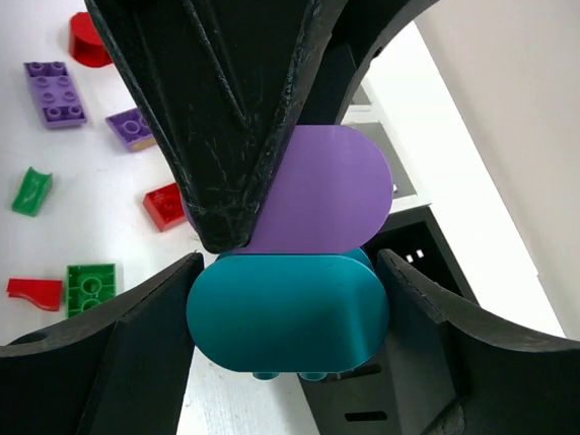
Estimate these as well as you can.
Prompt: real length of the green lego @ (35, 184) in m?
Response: 0.033

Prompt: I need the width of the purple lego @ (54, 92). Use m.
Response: 0.034

